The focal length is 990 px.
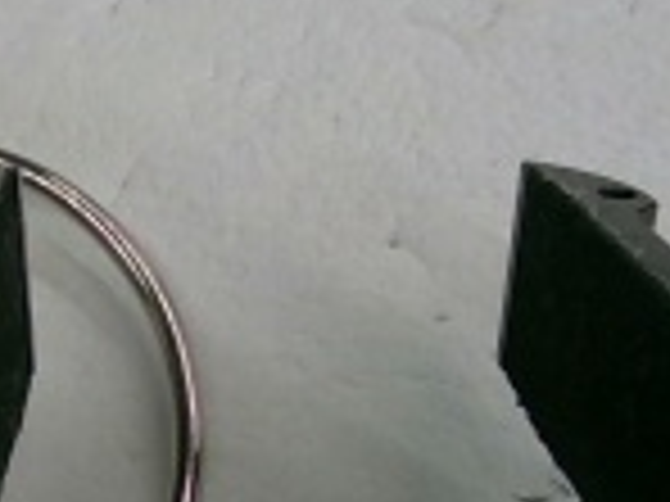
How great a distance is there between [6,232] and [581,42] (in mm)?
92

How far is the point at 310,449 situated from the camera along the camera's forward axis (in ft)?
0.384

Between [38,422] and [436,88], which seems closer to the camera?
[38,422]

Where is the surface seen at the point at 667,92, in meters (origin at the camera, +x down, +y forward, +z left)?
(-0.022, 0.147, -0.046)

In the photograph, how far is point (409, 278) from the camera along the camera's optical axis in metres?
0.130

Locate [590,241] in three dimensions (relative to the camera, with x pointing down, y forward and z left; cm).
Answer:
(-0.1, 9.0, -2.2)

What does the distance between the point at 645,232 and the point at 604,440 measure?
0.018 meters

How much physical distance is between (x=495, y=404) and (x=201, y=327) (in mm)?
37

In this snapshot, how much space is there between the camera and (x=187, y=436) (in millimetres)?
113

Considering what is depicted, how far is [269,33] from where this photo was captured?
150 mm

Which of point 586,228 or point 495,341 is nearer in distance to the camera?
point 586,228

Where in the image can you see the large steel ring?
[147, 431]

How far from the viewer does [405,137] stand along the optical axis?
14.1 centimetres

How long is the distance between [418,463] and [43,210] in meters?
0.060

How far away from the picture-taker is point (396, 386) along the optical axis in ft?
0.400

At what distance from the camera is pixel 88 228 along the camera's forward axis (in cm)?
12.8

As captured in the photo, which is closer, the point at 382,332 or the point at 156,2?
the point at 382,332

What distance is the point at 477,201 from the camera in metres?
0.136
